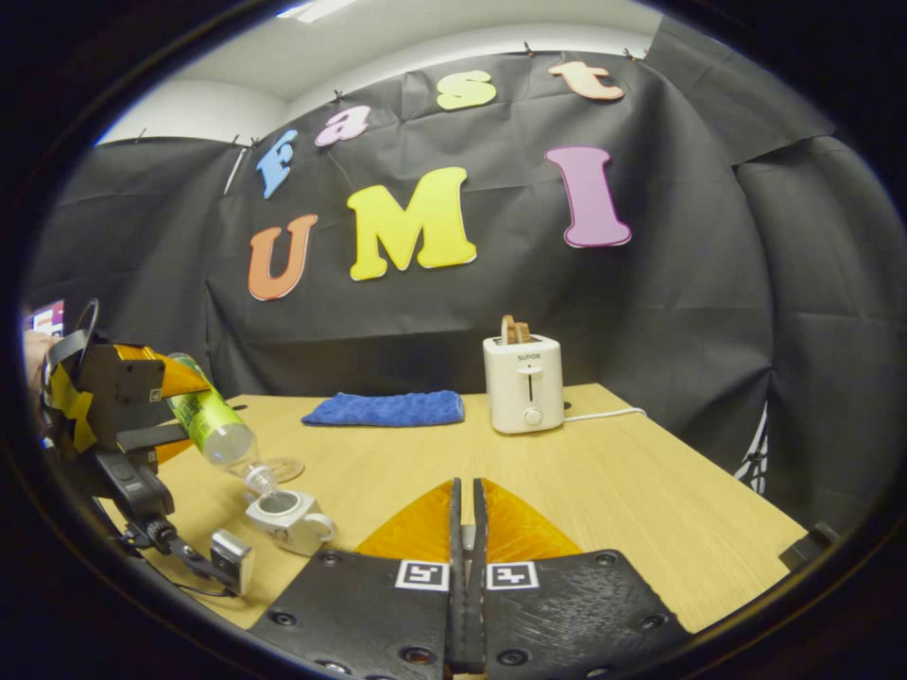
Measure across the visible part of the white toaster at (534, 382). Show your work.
True span ≈ 12.3 cm
Edges: (486, 386), (561, 381)
Span in the image = √((561 − 486)² + (386 − 381)²) = 75 px
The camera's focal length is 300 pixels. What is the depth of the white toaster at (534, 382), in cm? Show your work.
Depth = focal length × true span / span in the image = 300 × 12.3 / 75 = 49.2 cm
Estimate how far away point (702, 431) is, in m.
0.559
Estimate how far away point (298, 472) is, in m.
0.347
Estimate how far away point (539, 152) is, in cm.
60.1
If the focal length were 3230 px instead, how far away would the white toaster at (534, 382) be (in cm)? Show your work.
Depth = focal length × true span / span in the image = 3230 × 12.3 / 75 = 529.7 cm
